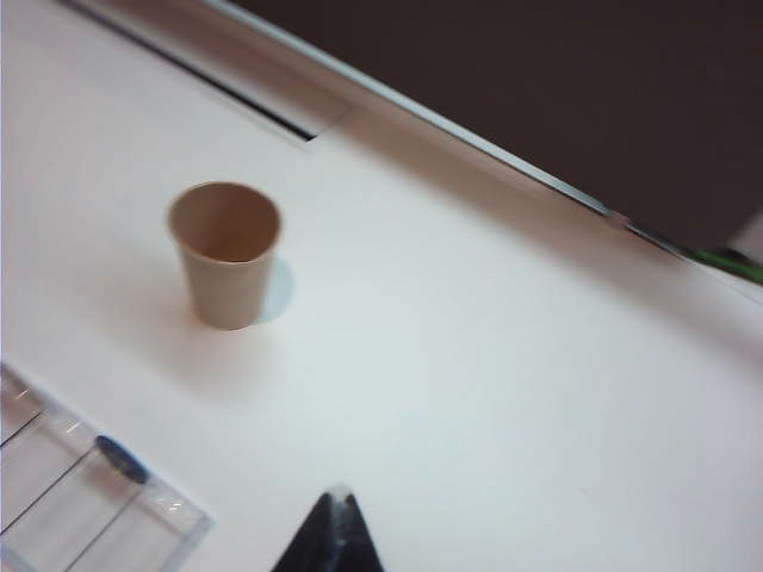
<question>Do I correct left or right to get aligned with the tan paper cup?</question>
<answer>left</answer>
<question>If the end effector travels 150 millimeters straight along where it's pointed, does it stop short of the tan paper cup? Answer yes or no.</question>
<answer>yes</answer>
